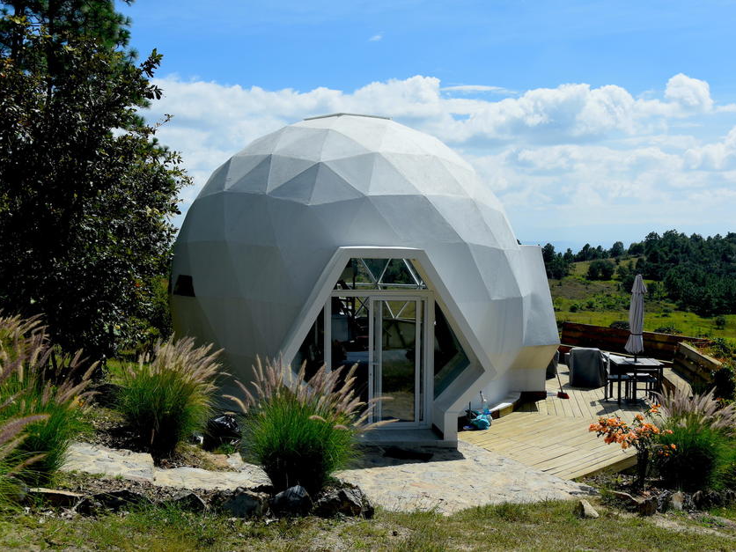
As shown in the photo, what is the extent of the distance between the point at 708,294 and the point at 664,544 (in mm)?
46288

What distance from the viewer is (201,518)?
576 centimetres

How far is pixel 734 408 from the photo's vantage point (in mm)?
13705

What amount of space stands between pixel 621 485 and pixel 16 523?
8389 mm

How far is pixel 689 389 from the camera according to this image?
51.8 ft

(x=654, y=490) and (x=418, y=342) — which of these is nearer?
(x=654, y=490)

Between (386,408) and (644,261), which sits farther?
(644,261)

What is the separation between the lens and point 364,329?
11.7 m

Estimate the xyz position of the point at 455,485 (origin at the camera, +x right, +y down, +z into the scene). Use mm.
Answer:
(1296, 3101, 9246)

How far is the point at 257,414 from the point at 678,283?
5134 cm

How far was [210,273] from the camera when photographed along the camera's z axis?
1292cm

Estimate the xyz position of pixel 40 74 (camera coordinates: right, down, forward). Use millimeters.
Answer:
(-5619, -3463, 10750)

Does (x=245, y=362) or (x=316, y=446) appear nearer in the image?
(x=316, y=446)

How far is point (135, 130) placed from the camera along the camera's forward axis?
11144 millimetres

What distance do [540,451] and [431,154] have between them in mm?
6468

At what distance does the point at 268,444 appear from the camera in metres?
6.66

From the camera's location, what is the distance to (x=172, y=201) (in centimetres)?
1472

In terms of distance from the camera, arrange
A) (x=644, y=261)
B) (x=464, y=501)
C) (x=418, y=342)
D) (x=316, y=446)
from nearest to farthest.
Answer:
(x=316, y=446) < (x=464, y=501) < (x=418, y=342) < (x=644, y=261)

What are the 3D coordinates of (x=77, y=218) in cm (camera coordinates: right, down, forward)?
(-476, -94, 1026)

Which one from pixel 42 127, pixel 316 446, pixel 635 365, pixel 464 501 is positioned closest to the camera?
pixel 316 446

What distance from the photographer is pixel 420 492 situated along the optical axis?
8795 millimetres

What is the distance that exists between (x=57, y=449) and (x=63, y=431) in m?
0.16

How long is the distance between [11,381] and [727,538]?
8012mm
